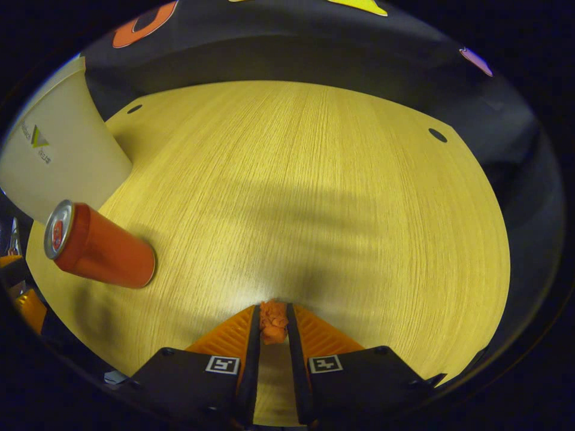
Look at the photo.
Query: Distance of the small orange crumpled paper at (272, 323) from the lens?
Result: It's roughly 11.5 cm from the lens.
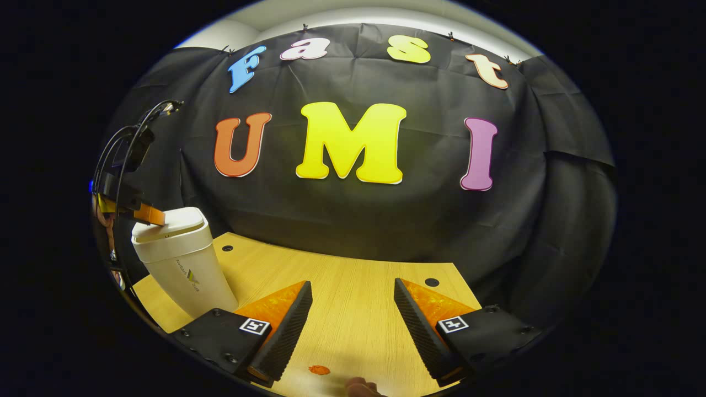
Query: Distance of the spot at (445, 174) from the lens?
Result: It's roughly 54.8 cm from the lens.
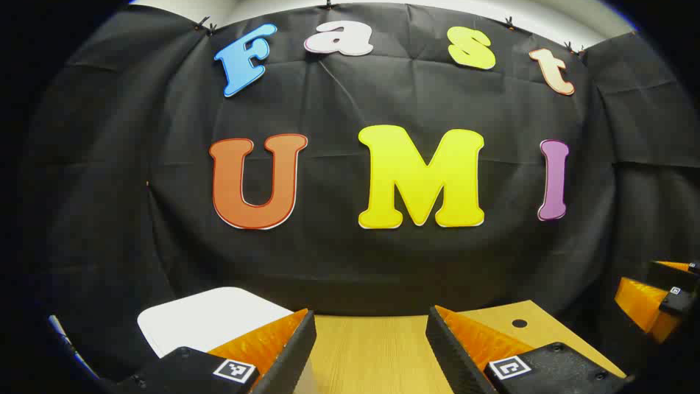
Query: Distance of the spot at (291, 257) from the lens?
Result: It's roughly 59.1 cm from the lens.
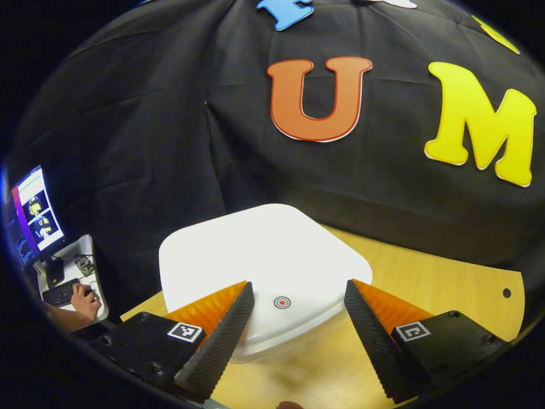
Query: Distance of the lid at (261, 254) from the lens?
Result: It's roughly 19.4 cm from the lens.
